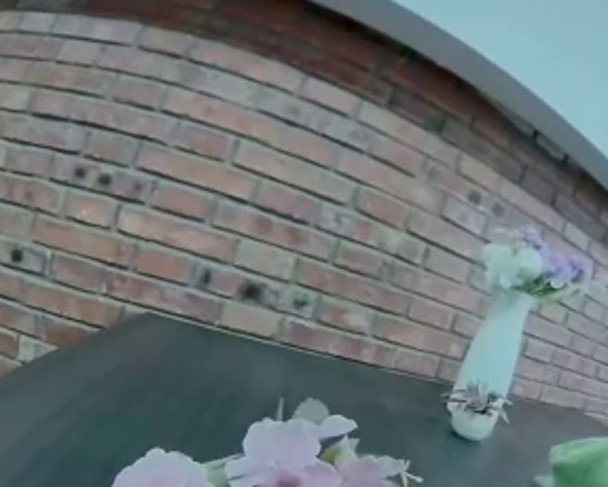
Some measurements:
Q: Any idea how far the point at (352,333) is from the point at (189,170) in inches? Leave out the unit.
A: 17.5
Q: What's the distance to the point at (189,170) from the camera position in inches? Leave out the unit.
A: 25.9
Q: Work out how far the point at (376,339) is from the camera's viewpoint. Give it in inches. Leave out the unit.
A: 25.3
Q: From where the camera is, is the point at (253,422) the more distant one compared to the point at (509,161)?
A: No.
Q: What distance separates the point at (515,337) from the camera in inches? Leave out the unit.
A: 16.7
Q: Give me the range from the camera to the point at (369,246). Give it in inches. Leave out the unit.
A: 26.0
Q: Give the depth of the point at (352,333) relative to the camera. Give it in inches. Leave out the unit.
A: 25.3
Q: Please estimate how far the point at (369,246) lies from the point at (376,339). Give it in inches. Leave out the unit.
A: 7.7
